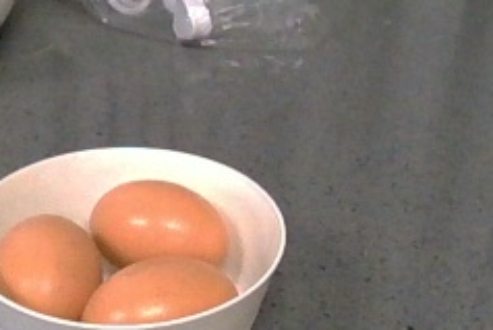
Operator: Along its longest axis, how long is the brown egg at (162, 287)? Use a full sentence.
Robot: The actual length of the brown egg at (162, 287) is close to 5.0 cm.
Operator: At what distance from the camera does the brown egg at (162, 287) appear? Use a full sentence.
Robot: The estimated depth of the brown egg at (162, 287) from the camera is 27.6 cm.
